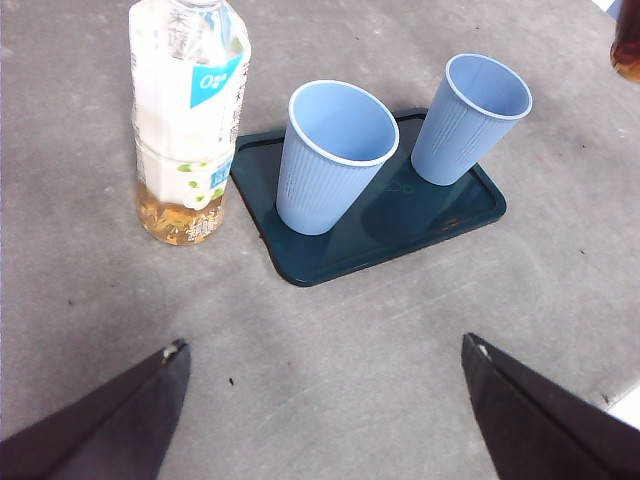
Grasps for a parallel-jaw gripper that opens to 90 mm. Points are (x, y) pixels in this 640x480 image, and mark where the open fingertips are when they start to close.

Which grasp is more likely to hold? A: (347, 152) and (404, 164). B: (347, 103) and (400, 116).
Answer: A

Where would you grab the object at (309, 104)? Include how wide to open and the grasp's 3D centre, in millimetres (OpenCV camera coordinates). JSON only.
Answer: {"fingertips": [[274, 145], [389, 172]], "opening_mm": 90, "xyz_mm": [4, -61, 341]}

